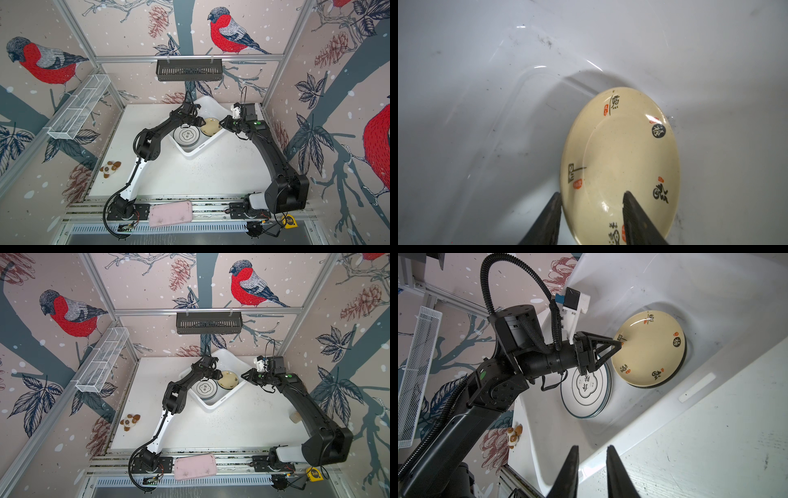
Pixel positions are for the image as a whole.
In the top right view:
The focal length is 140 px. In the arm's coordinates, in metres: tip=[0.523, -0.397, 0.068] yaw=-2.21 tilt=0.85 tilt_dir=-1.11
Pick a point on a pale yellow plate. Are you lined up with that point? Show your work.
Pale yellow plate: pixel (620, 161)
Spot straight below the gripper: (579, 193)
Gap right in the picture ≈ 0.047 m
Gap up in the picture ≈ 0.022 m
Picture right, in the arm's axes = (cos(yaw), sin(yaw)) = (cos(-2.21), sin(-2.21)) = (-0.597, -0.803)
Picture up, in the arm's axes = (-sin(yaw), cos(yaw)) = (0.803, -0.597)
Move = gap right × picture right + gap up × picture up = 0.047 × (-0.597, -0.803) + 0.022 × (0.803, -0.597) = (-0.010, -0.051) m
Goal = tip + move = (0.523, -0.397) + (-0.010, -0.051) = (0.513, -0.448) m
Length of the move = √((-0.010)² + (-0.051)²) = 0.052 m
Lined up (within 0.02 m)? 0.052 ≥ 0.02, so no
